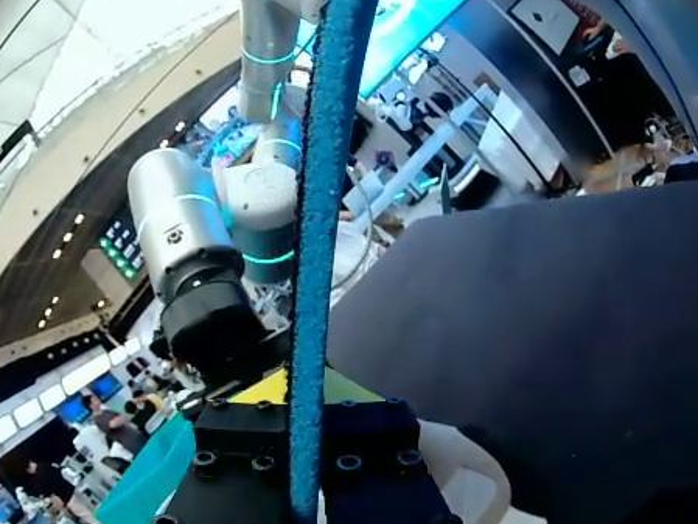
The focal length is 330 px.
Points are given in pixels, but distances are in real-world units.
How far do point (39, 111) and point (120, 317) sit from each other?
4538 mm

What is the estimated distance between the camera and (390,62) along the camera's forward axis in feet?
3.917

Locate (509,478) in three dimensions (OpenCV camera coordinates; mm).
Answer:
(119, 153, 176)

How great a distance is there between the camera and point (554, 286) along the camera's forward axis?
0.296 meters

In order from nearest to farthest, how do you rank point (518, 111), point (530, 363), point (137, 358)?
point (530, 363) → point (518, 111) → point (137, 358)

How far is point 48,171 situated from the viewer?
11.354ft

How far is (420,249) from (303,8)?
57.8 centimetres

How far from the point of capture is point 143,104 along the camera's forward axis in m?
4.121

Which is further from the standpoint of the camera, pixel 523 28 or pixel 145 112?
pixel 145 112

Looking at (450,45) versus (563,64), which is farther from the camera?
(450,45)

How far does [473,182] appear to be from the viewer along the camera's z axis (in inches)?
108.19

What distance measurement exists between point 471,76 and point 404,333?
9.259 feet

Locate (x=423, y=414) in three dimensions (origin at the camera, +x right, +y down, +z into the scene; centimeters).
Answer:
(8.2, 16.0, 31.5)

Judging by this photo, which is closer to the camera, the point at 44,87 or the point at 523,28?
the point at 523,28

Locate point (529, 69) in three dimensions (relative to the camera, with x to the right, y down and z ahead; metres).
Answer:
(1.044, -1.030, 1.395)

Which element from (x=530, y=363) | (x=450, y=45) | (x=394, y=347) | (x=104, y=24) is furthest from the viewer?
(x=104, y=24)

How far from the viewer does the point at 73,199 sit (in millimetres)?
4054

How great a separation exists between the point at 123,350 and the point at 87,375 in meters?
1.050

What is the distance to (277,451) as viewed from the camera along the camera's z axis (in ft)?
0.225

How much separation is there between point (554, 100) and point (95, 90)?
595.4 centimetres

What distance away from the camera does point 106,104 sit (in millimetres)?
3755

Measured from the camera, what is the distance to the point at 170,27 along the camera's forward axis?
3720 mm

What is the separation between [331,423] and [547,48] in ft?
6.192
